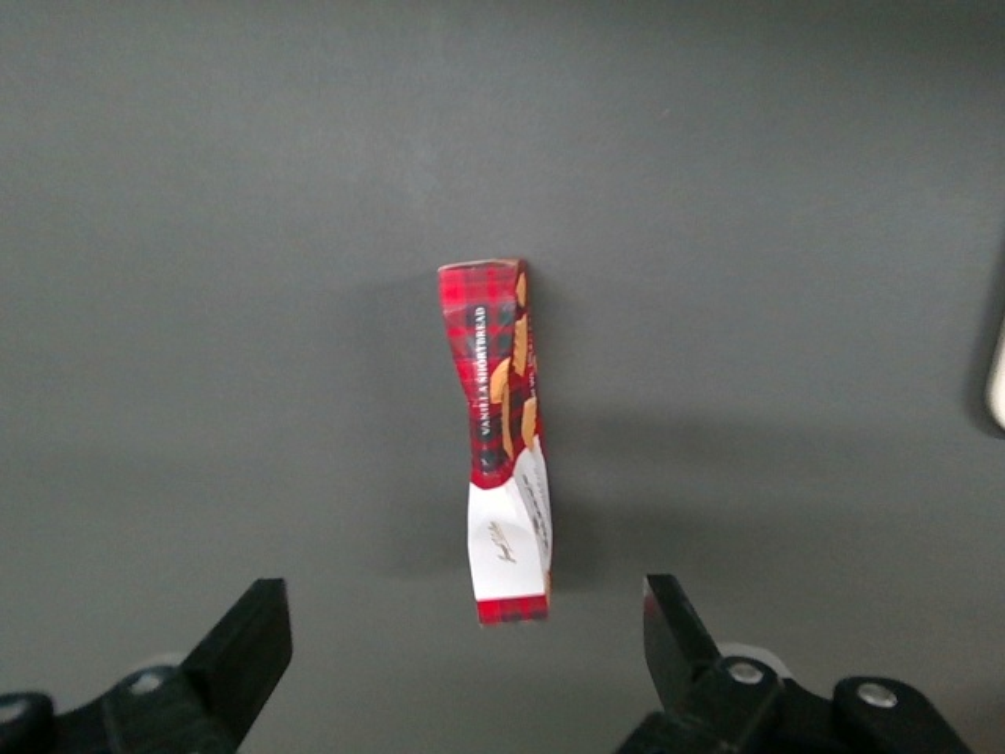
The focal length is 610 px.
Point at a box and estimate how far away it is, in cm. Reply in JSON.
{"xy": [503, 440], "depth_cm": 34.6}
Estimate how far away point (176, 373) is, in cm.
43.8
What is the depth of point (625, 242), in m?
0.405
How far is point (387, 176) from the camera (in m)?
0.405
